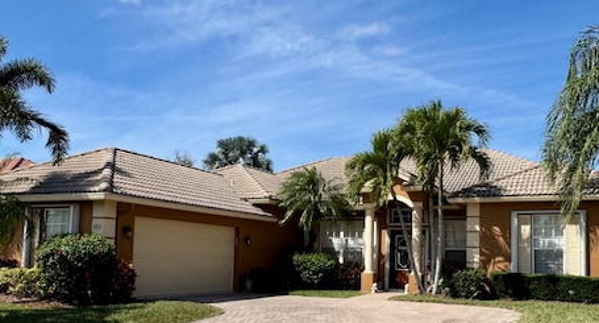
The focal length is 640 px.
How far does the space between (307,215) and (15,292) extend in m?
9.54

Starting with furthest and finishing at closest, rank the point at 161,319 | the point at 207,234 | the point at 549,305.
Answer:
the point at 207,234 → the point at 549,305 → the point at 161,319

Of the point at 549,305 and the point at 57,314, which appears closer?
the point at 57,314

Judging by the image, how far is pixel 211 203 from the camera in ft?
66.4

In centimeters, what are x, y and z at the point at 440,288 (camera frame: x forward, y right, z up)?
(1924, 422, -379)

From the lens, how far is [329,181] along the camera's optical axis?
75.6 feet

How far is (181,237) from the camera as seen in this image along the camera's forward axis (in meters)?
19.5

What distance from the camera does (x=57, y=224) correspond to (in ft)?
58.5

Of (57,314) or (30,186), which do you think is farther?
(30,186)

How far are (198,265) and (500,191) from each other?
31.4 feet

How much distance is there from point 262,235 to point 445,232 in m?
6.44

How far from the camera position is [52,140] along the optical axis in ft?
60.7

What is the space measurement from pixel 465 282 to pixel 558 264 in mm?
2775

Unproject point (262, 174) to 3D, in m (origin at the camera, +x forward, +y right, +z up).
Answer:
(27.05, -1.55, -0.55)

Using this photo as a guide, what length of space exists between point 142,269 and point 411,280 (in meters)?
8.32

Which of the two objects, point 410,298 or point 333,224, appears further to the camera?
point 333,224

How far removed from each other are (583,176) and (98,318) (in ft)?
40.2

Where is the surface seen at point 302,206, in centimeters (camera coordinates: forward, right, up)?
(2204, 9, -153)

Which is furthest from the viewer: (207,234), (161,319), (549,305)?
(207,234)

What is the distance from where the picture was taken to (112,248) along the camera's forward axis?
16.1 meters

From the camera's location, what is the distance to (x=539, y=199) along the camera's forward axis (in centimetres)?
1858

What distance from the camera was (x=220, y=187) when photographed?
23257mm

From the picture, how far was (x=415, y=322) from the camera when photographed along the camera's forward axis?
1346 cm
